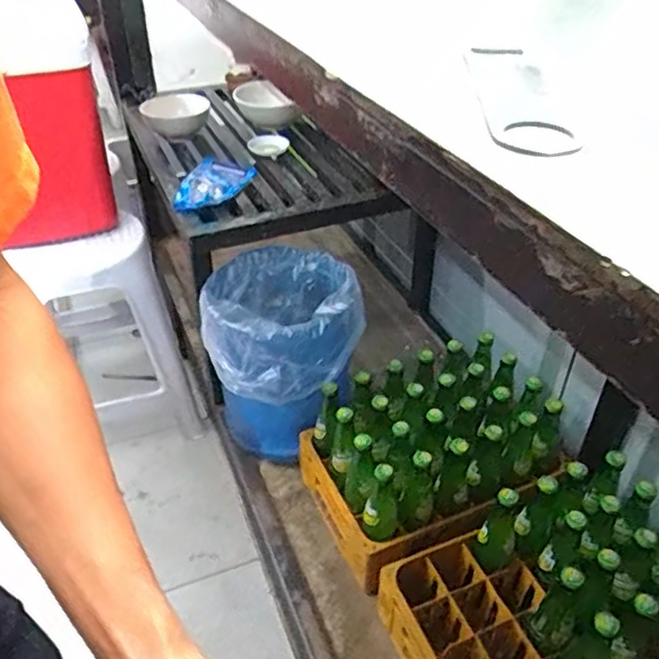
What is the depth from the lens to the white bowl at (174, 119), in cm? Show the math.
Edges: (138, 109), (210, 109)
True size across the line of sight ≈ 16.1 cm
Size in pixels = 210 − 138 = 72 px
Focal length ≈ 630 px
Distance from the camera = focal length × true size ÷ size in pixels = 630 × 16.1 ÷ 72 = 140.9 cm
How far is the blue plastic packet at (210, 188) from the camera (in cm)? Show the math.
Edges: (173, 206), (255, 168)
True size across the line of sight ≈ 17.4 cm
Size in pixels = √((255 − 173)² + (206 − 168)²) = 90 px
Distance from the camera = focal length × true size ÷ size in pixels = 630 × 17.4 ÷ 90 = 121.8 cm
